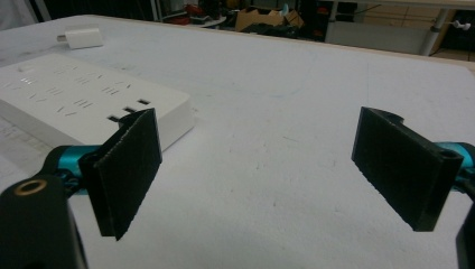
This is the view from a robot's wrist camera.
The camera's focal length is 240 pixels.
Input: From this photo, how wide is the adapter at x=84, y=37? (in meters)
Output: 0.032 meters.
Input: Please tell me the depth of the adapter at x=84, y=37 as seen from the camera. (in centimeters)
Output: 38.9 centimeters.
